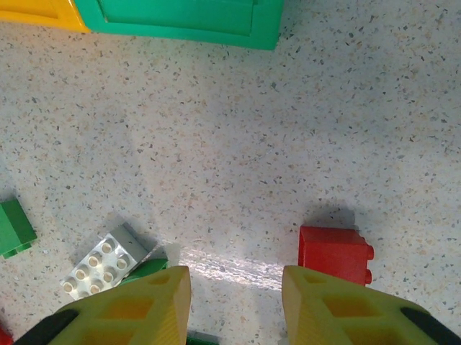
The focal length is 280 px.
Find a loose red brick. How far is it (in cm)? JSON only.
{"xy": [334, 254], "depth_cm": 17.3}
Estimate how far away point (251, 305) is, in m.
0.219
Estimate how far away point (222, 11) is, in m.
0.154
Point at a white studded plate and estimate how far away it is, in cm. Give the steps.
Pixel: (104, 267)
Edges: (74, 298), (135, 237)
Span in the image = √((135 - 74)² + (298 - 237)²) = 86 px
Physical span ≈ 6.8 cm
Depth = focal length × physical span / span in the image = 280 × 6.8 / 86 = 22.1 cm
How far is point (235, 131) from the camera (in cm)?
20.4
